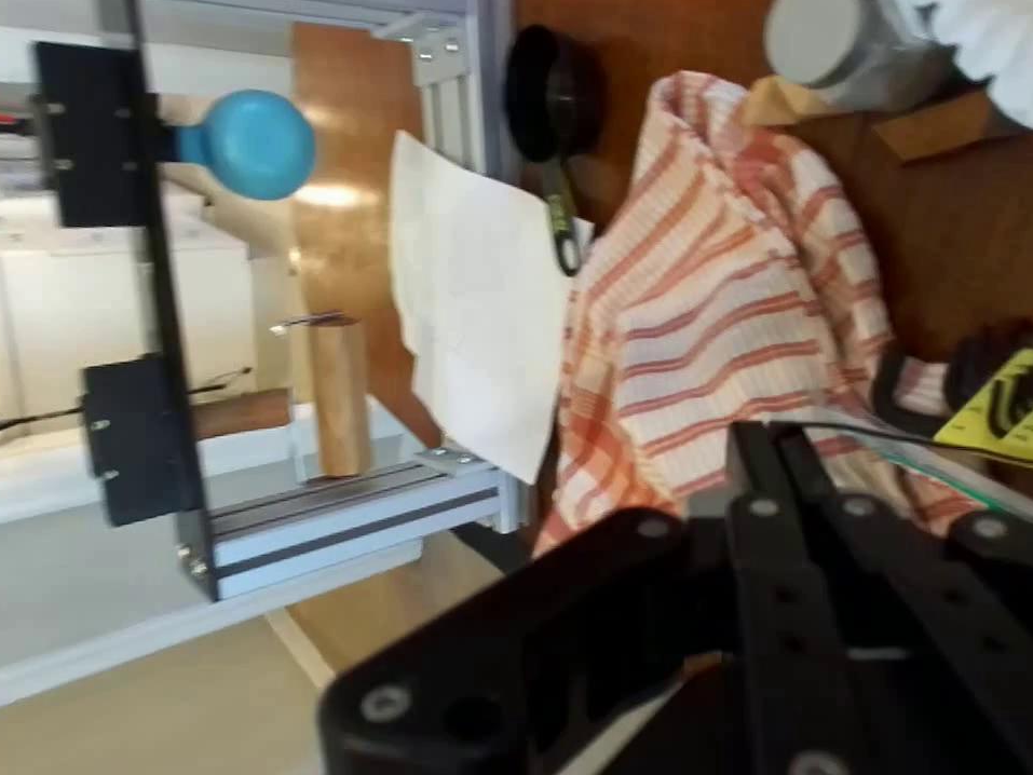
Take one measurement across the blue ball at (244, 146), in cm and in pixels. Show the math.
True size ≈ 6.9 cm
Edges: (223, 186), (274, 93)
Size in pixels = sqrt((274 - 223)^2 + (186 - 93)^2) = 106 px
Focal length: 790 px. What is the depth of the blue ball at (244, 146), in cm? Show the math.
Distance = focal length * true size / size in pixels = 790 * 6.9 / 106 = 51.4 cm
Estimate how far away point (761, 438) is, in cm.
15.6
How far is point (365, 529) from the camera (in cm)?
58.0
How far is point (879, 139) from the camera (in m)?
0.41
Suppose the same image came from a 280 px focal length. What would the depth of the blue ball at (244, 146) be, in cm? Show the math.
Distance = focal length * true size / size in pixels = 280 * 6.9 / 106 = 18.2 cm
